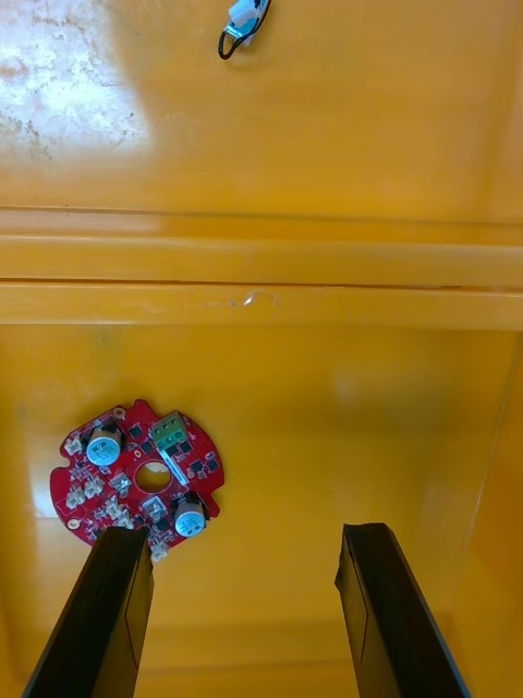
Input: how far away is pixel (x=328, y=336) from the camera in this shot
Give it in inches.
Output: 9 inches
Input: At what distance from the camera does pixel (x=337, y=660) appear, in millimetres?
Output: 306 millimetres
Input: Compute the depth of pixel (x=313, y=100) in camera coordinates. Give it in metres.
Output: 0.19 metres
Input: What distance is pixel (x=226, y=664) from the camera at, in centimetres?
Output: 30 centimetres
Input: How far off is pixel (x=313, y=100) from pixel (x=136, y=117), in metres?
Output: 0.08 metres
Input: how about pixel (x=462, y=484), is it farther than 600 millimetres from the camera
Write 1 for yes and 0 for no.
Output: 0
